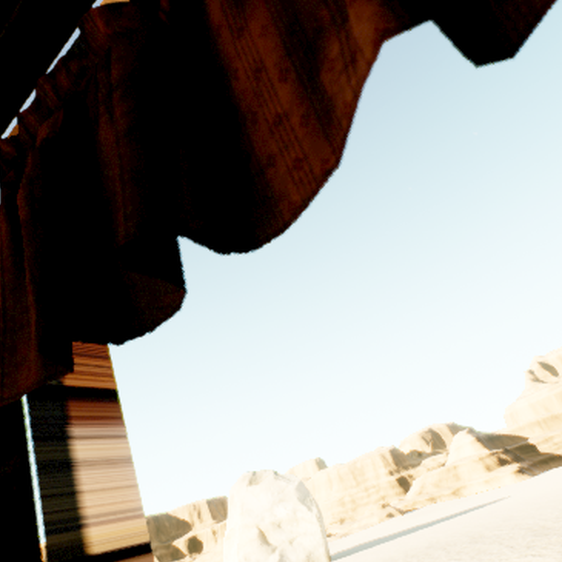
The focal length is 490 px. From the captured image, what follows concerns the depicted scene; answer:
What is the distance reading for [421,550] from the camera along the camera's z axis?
65.6ft

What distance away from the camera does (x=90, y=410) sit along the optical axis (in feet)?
2.82

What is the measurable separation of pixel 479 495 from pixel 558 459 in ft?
75.1

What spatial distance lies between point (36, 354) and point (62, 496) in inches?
9.4

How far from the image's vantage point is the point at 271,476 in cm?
3472

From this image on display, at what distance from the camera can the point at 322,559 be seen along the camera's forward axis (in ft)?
99.5

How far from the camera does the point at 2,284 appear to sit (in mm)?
829

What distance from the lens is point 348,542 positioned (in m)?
50.9

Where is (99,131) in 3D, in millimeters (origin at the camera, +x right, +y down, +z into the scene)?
(-289, -233, 767)

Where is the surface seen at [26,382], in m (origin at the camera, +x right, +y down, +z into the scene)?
(-0.39, 0.15, 0.70)

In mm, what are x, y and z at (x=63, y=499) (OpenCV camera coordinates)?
(-349, 351, 724)

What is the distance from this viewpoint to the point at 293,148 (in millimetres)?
544

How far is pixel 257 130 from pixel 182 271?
0.19m

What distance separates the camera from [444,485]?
7335cm

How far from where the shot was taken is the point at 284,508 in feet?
107
